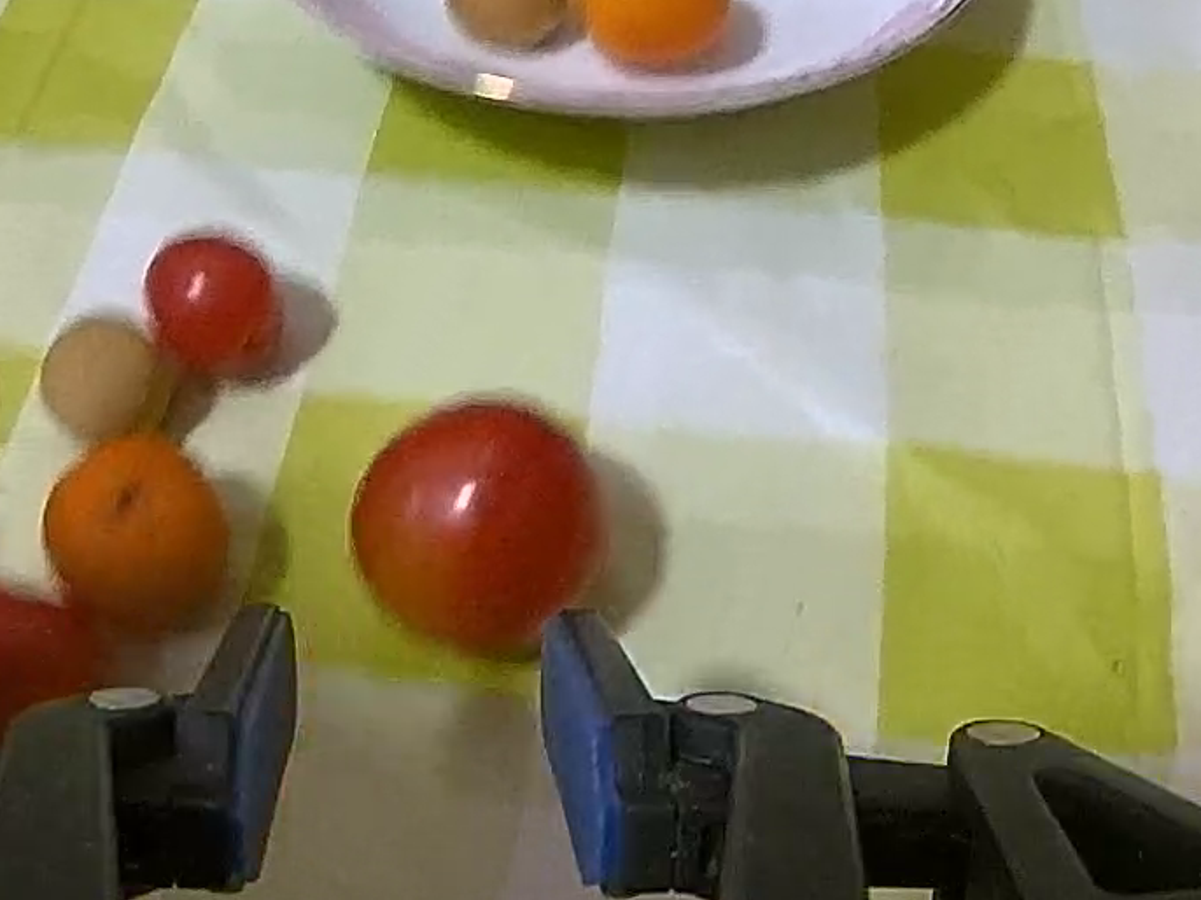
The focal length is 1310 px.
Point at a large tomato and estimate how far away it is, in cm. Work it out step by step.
Pixel: (477, 524)
Opposite edges: (384, 613), (575, 436)
Apparent size = √((575 − 384)² + (613 − 436)²) = 260 px
True size ≈ 4.1 cm
Distance from the camera = focal length × true size ÷ apparent size = 1310 × 4.1 ÷ 260 = 20.7 cm
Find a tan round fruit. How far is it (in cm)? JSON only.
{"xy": [105, 373], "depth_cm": 23.7}
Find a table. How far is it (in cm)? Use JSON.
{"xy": [1191, 347], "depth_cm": 23.4}
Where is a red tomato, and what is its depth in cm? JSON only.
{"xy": [0, 655], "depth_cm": 20.2}
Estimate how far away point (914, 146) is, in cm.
27.2
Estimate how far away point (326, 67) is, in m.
0.31
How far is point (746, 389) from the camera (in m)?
0.24
